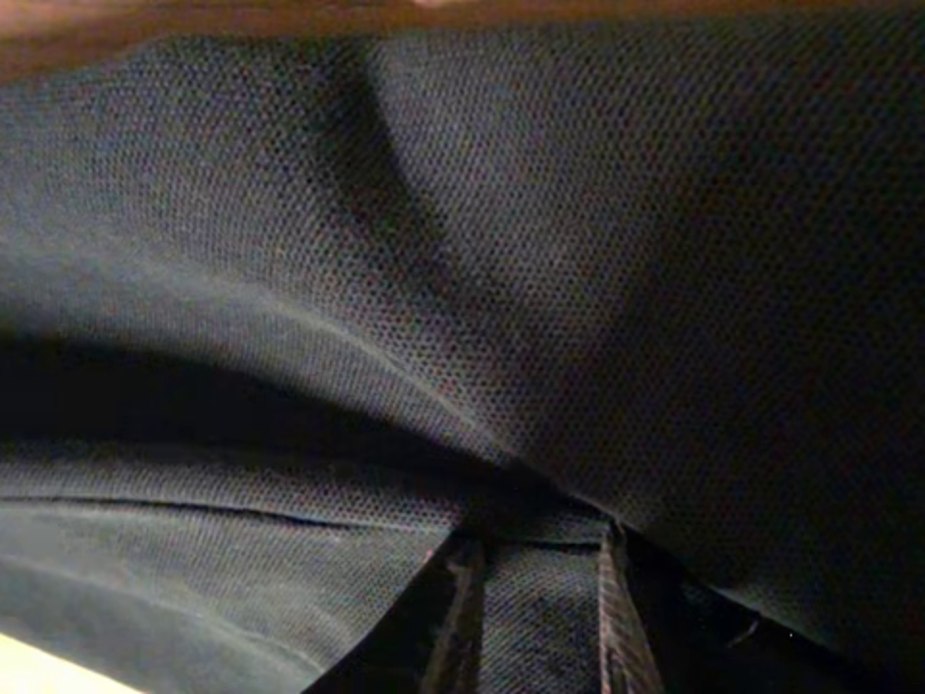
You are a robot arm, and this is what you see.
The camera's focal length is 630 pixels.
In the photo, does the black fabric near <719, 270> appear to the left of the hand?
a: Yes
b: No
b
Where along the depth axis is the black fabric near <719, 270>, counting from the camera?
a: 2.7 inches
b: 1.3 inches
a
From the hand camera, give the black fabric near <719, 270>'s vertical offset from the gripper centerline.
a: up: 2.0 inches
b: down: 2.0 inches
a
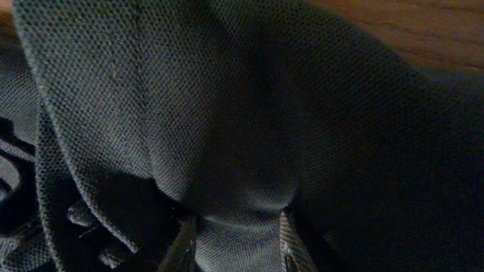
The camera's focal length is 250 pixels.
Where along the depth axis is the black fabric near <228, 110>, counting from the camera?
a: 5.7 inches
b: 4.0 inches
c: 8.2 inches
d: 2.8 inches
d
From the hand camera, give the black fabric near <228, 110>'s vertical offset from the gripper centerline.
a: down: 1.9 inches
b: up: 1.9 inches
b
